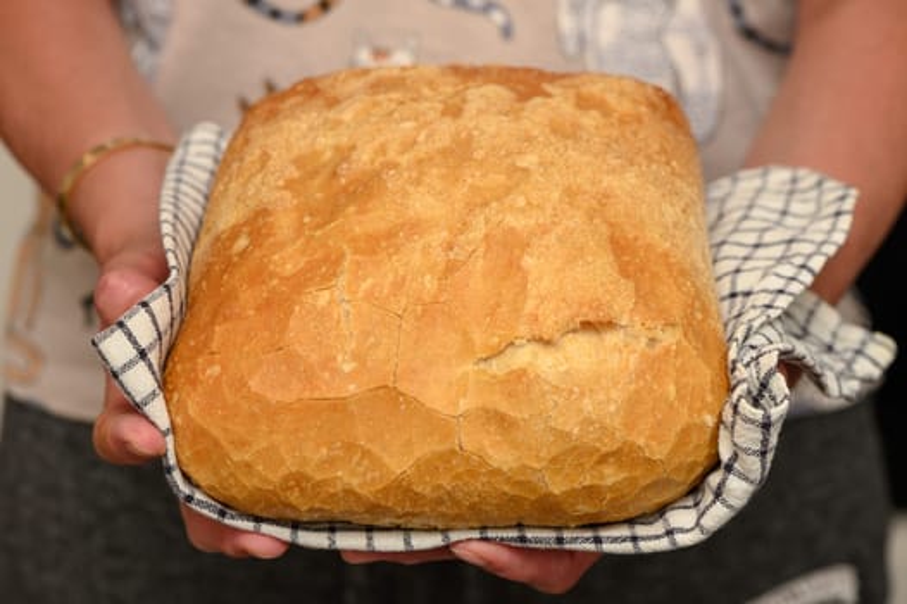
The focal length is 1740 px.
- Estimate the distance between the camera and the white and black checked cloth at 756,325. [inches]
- 28.3 inches
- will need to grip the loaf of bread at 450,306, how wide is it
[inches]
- 8.5 inches
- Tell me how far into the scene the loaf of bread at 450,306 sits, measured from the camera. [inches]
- 27.2 inches
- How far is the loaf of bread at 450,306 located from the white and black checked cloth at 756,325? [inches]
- 5.1 inches
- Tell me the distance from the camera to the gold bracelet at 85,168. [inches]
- 32.9 inches
